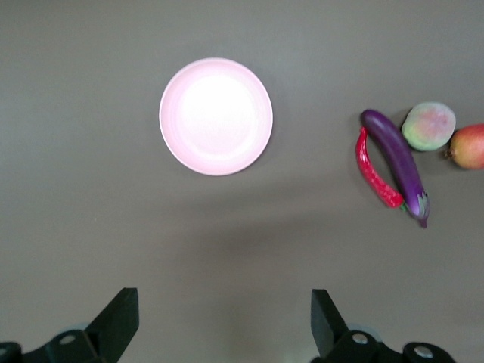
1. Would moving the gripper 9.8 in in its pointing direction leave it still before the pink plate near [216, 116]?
Yes.
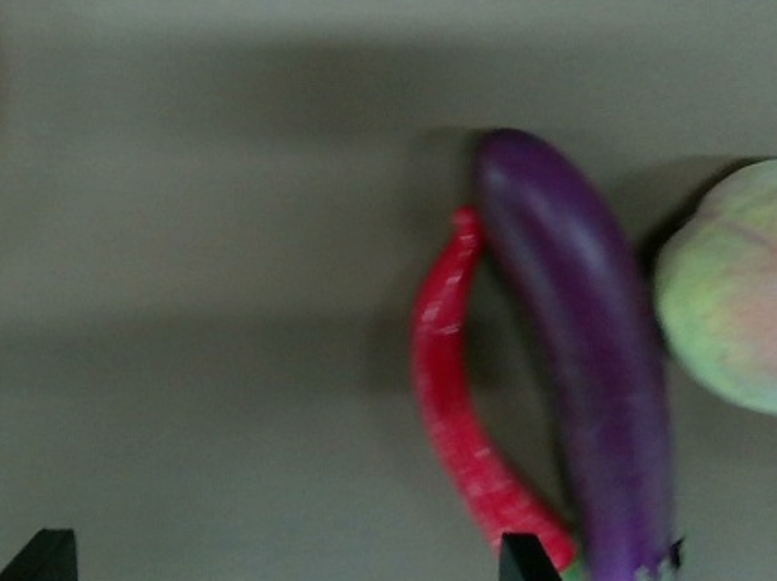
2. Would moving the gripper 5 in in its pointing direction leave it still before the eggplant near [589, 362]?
No.
